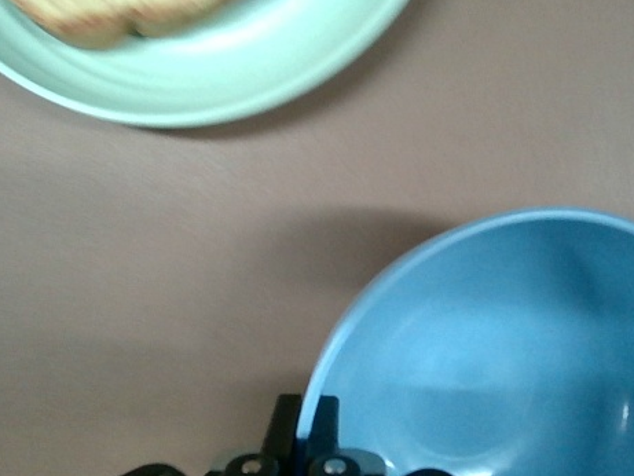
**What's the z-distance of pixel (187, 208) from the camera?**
21.5 cm

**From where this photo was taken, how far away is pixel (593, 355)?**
18.1 cm

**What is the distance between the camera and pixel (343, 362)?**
17.4 cm

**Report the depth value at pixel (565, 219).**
14.0 cm

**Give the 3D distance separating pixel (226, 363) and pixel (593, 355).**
13.9 cm

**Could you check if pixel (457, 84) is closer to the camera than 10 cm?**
no

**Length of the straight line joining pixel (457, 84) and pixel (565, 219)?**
8.4 cm

